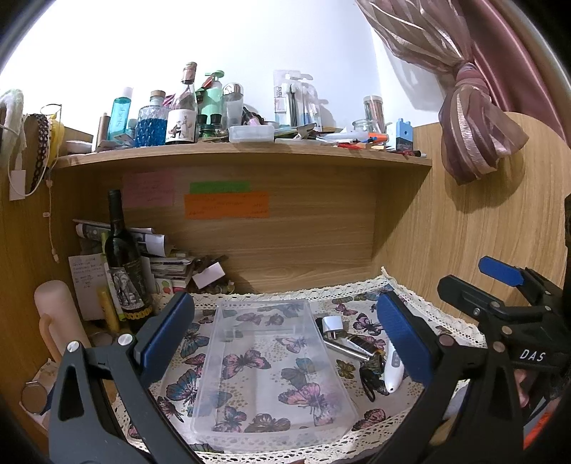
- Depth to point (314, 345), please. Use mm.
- 348 mm
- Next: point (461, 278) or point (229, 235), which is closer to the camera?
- point (461, 278)
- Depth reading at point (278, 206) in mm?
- 552 mm
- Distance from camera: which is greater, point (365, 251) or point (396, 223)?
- point (365, 251)
